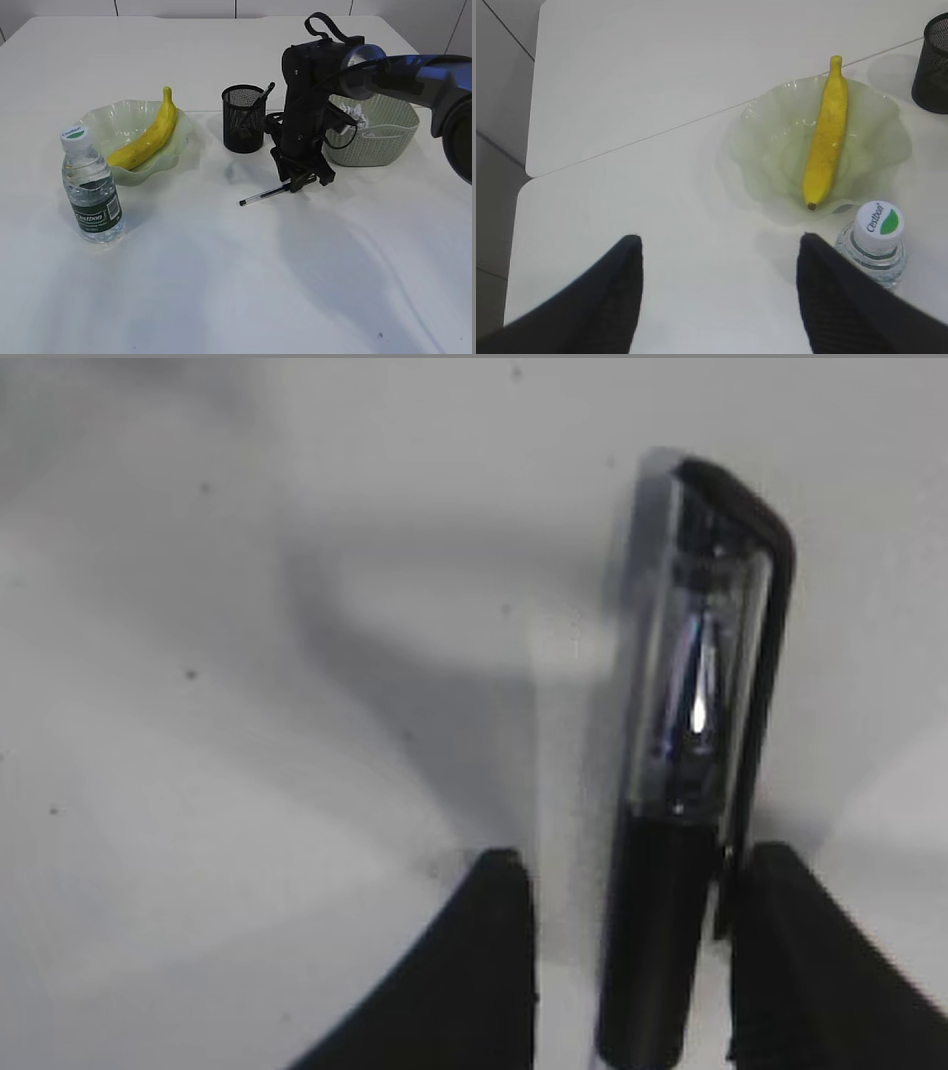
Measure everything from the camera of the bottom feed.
(1) From this vantage point, how far off is the pen at (x=675, y=894)?
Solution: About 4.6 in.
